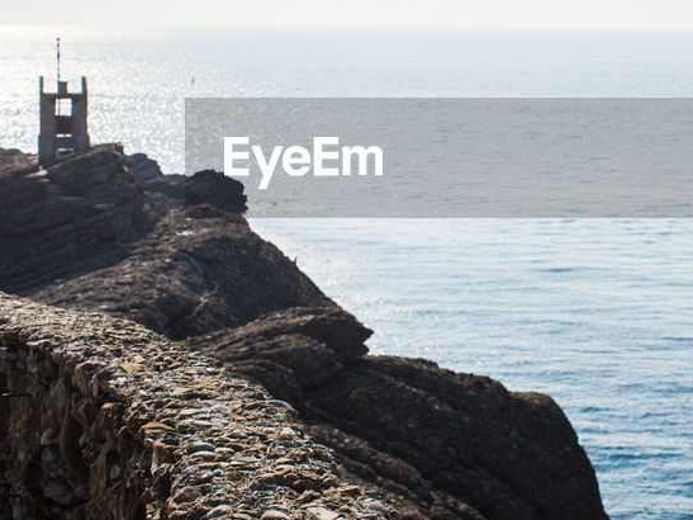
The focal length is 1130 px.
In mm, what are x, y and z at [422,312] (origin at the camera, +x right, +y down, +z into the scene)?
(3944, 2671, 58663)

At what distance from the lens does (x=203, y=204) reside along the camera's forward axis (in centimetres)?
3575

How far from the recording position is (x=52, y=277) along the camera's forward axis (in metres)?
29.4

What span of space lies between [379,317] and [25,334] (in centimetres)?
4856

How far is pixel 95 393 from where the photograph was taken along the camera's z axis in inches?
291

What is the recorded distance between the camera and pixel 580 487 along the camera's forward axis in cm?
2247

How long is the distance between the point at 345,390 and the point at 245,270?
9.84 meters

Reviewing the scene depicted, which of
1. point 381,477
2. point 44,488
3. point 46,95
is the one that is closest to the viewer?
point 44,488

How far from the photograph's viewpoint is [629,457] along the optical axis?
37099 millimetres

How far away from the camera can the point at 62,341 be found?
8218 mm

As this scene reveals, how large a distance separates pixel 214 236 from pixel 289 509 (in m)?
25.9

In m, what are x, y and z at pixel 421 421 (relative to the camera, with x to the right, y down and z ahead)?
(1.41, 2.99, 21.47)

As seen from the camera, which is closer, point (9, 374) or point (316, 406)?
point (9, 374)

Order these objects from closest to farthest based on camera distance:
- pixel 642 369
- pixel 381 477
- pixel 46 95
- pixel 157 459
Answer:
pixel 157 459 < pixel 381 477 < pixel 46 95 < pixel 642 369

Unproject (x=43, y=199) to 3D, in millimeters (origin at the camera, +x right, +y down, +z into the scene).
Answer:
(-8338, -1703, 32054)

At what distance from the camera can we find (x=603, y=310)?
2336 inches

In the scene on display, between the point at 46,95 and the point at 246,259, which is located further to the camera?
the point at 46,95

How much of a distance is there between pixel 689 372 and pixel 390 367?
28.0 m

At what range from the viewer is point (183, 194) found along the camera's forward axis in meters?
50.1

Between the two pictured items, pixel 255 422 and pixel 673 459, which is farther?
pixel 673 459

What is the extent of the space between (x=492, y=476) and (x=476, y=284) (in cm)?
4546

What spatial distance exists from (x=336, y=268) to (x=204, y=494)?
64885 mm

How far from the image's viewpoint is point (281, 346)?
22.0 m
